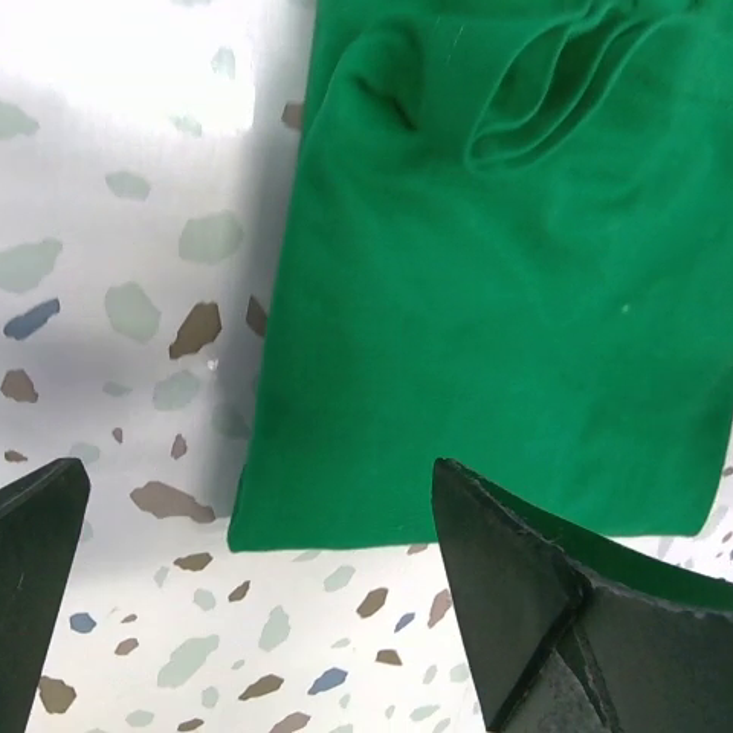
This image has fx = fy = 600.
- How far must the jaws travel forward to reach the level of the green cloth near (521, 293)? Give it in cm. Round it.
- Looks like 7 cm.
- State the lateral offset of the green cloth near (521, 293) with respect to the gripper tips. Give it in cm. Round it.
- For the green cloth near (521, 293): 9 cm to the right.
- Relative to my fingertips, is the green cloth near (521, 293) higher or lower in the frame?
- The green cloth near (521, 293) is higher in the frame.
